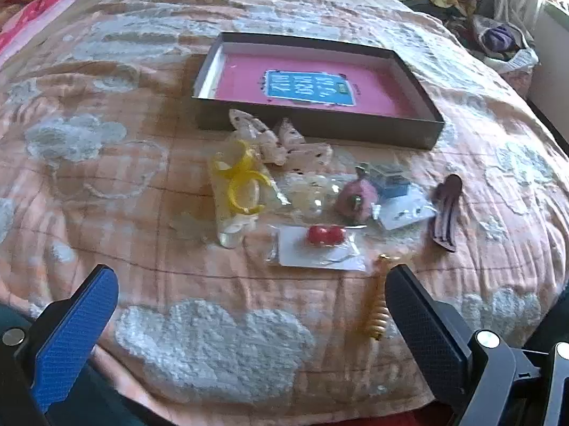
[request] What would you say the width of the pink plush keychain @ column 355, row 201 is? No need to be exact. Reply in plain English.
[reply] 3 cm, roughly.
